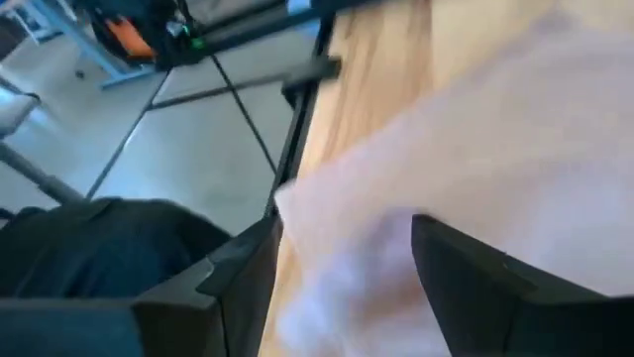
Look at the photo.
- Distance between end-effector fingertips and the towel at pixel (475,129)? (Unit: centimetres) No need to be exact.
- 12 centimetres.
